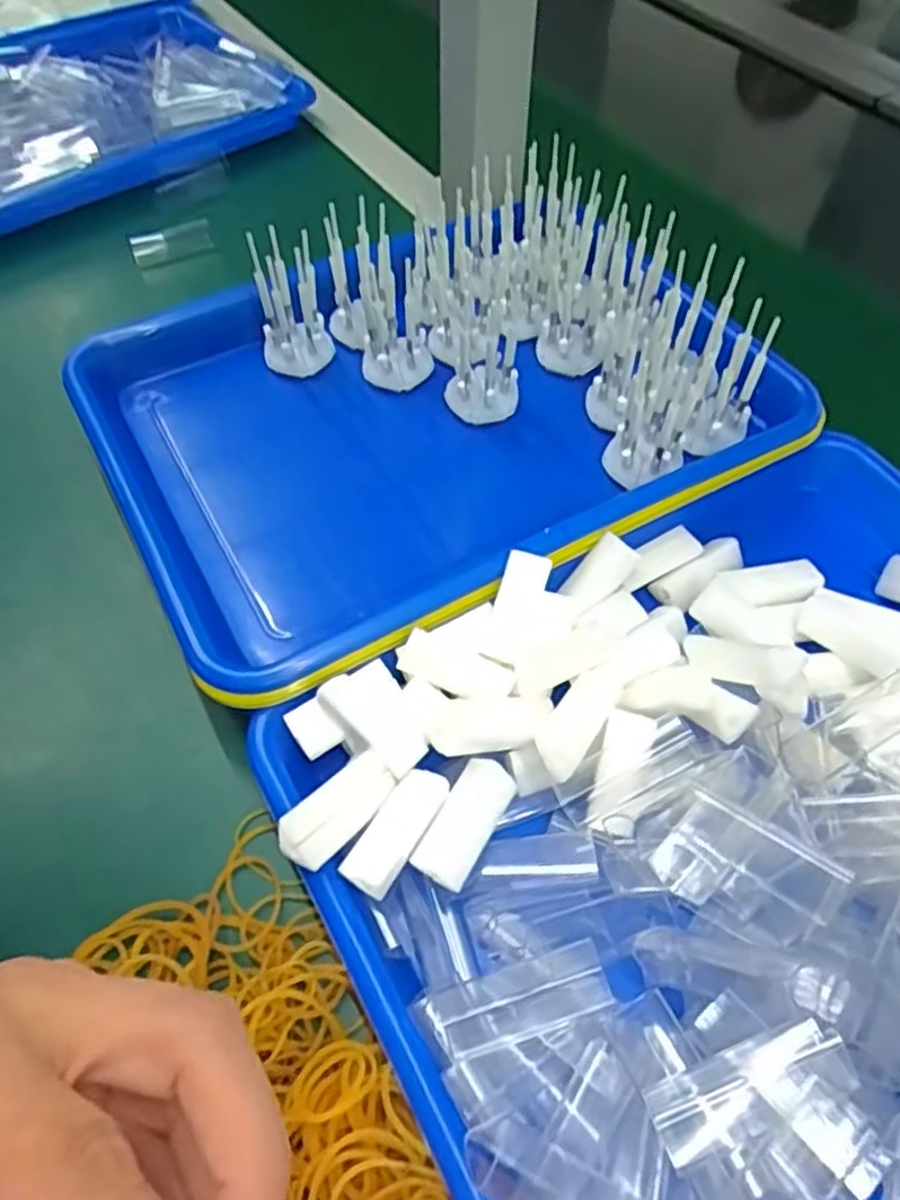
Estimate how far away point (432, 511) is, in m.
0.391
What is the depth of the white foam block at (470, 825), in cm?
28.5
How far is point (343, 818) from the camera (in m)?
0.273
